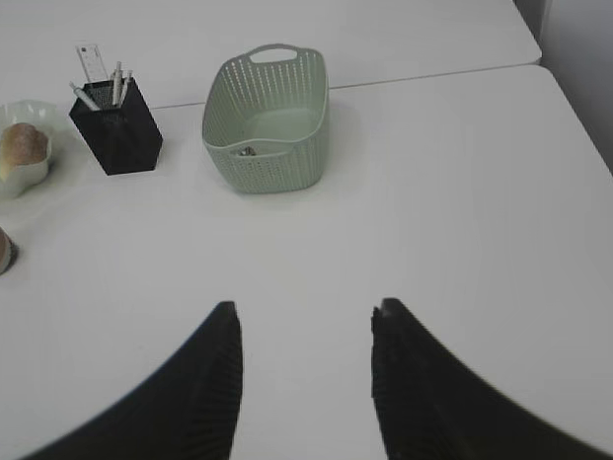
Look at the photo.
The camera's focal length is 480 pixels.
What depth does the camera see the basket seen at [269, 123] at?
A. 4.97 meters
B. 0.71 meters
C. 1.36 meters
D. 2.60 meters
B
The basket seen at [269, 123] and the spot at [438, 138]: distance?
A. 0.92 meters
B. 0.47 meters
C. 0.24 meters
D. 1.77 meters
C
Let me check the distance from the spot at [216, 276] to the spot at [487, 162].
A. 0.22 meters
B. 0.36 meters
B
